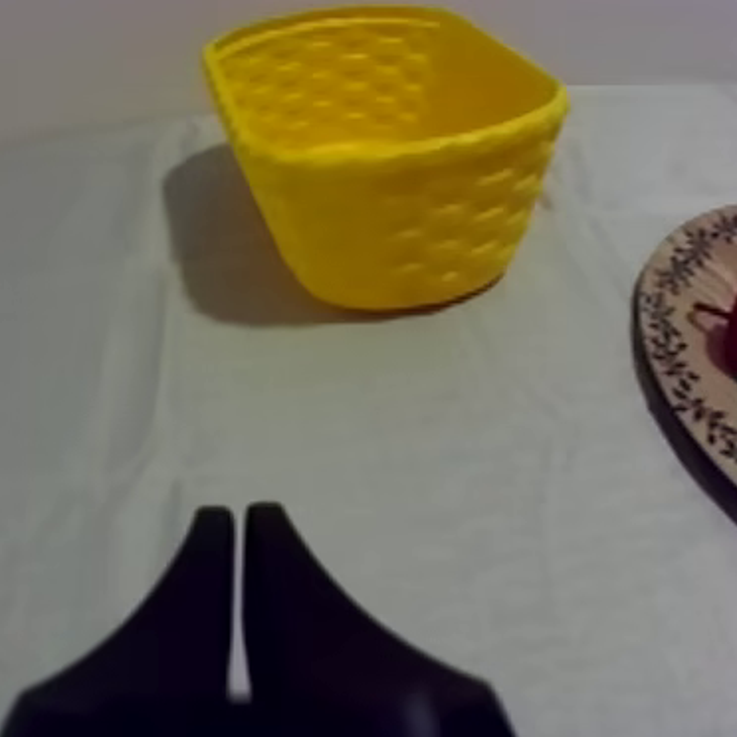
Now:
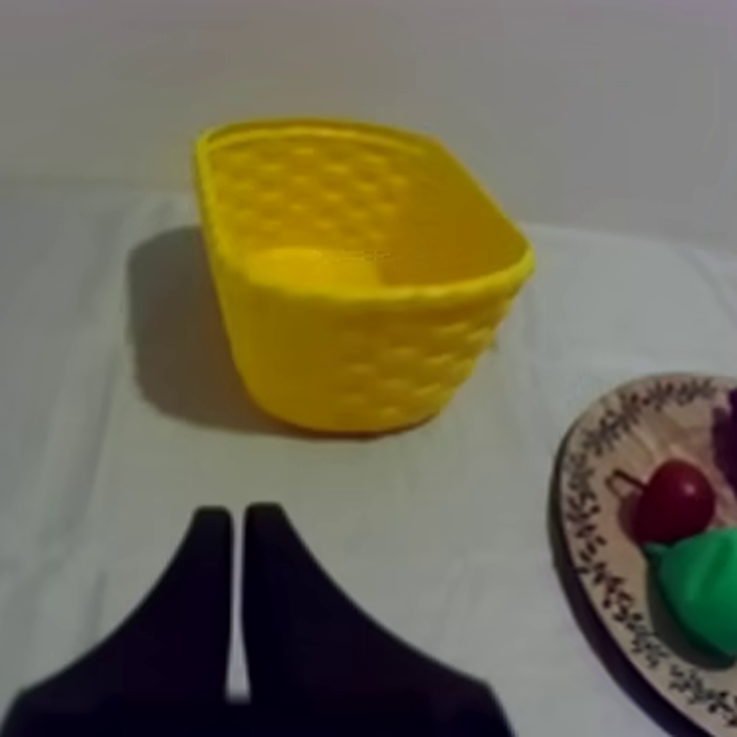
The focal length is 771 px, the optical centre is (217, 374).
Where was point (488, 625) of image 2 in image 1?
[590, 480]
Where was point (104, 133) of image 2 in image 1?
[118, 73]
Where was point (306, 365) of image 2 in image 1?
[352, 239]
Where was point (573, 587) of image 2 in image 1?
[673, 427]
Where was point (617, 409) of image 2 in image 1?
[685, 245]
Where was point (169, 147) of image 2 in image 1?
[185, 74]
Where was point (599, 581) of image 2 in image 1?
[699, 417]
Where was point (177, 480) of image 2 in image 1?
[242, 384]
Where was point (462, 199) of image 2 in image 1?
[484, 57]
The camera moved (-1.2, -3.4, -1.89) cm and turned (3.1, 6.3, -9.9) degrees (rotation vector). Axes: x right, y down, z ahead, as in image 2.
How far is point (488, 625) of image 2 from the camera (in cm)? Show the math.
Match in image 1: (590, 480)
Lens distortion: too large to triangulate
Depth by eye ≈ 35.7 cm
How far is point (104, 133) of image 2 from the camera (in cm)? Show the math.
Match in image 1: (118, 73)
Lens distortion: too large to triangulate
Depth by eye ≈ 67.1 cm
